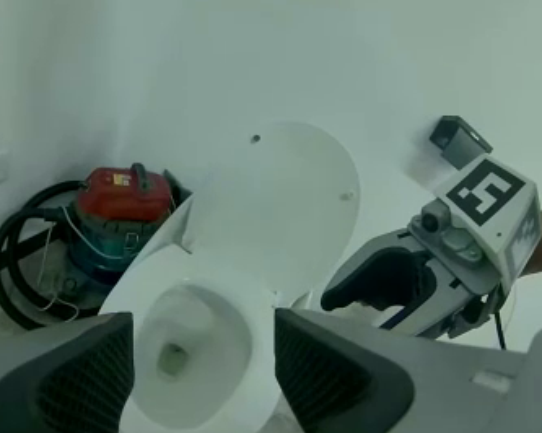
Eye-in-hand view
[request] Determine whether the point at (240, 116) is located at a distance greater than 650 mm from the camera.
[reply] yes
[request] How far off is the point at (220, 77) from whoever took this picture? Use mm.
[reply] about 776 mm
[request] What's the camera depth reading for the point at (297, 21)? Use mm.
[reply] about 688 mm
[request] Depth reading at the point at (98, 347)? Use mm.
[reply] about 66 mm
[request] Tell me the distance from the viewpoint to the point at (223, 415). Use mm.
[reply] about 337 mm
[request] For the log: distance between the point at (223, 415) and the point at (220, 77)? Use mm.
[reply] about 932 mm
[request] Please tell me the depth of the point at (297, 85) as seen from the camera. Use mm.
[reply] about 775 mm
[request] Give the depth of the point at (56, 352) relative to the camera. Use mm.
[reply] about 52 mm
